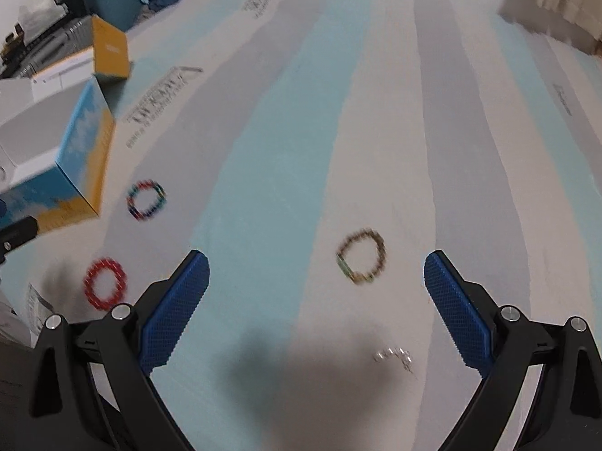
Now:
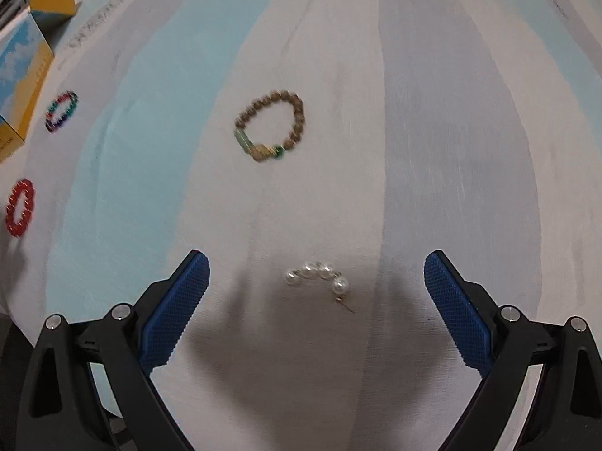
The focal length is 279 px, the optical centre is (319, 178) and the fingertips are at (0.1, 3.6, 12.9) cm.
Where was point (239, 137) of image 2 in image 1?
[341, 264]
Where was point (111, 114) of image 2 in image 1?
[212, 221]
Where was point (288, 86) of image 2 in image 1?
[371, 224]
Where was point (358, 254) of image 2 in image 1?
[418, 338]
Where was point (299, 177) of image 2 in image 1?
[383, 294]
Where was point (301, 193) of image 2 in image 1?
[385, 304]
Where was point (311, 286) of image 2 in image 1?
[390, 360]
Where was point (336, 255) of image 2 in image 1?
[405, 340]
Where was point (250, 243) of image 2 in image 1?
[352, 337]
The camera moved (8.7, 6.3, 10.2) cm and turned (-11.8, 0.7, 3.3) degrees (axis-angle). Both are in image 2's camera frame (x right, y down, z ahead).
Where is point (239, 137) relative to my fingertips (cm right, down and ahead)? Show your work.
Match in image 1: (341, 264)
Lens distortion: small
With the camera's turn undone = (341, 264) rotated by (11.8, -0.7, -3.3) degrees = (340, 203)
Parallax in x = 340 - 239 = 101 px
Pixels from centre = 340 - 319 = 21 px
Depth = (focal length · move right - pixels from centre · move ahead) / parallax = (279 · 8.7 - 21 · 10.2) / 101 = (2427.3 - 214.2) / 101 = 2213.1 / 101 = 21.9 cm
Right of the camera ≈ -6.6 cm
Down from the camera ≈ -3.4 cm
From the fingertips = (right, down, depth) - fingertips = (-6.6, -3.4, 21.9) - (0.1, 3.6, 12.9) = (-6.7, -7.0, 9.0) cm
Would the fingertips close on that exact spot? no
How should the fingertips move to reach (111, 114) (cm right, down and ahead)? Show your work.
Match in image 1: (212, 221)
Lens distortion: too large to triangulate
Depth by eye ≈ 23.2 cm
Right of the camera ≈ -22.3 cm
Down from the camera ≈ -6.9 cm
From the fingertips = (right, down, depth) - fingertips = (-22.3, -6.9, 23.2) - (0.1, 3.6, 12.9) = (-22.4, -10.5, 10.3) cm
Would the fingertips close on that exact spot? no
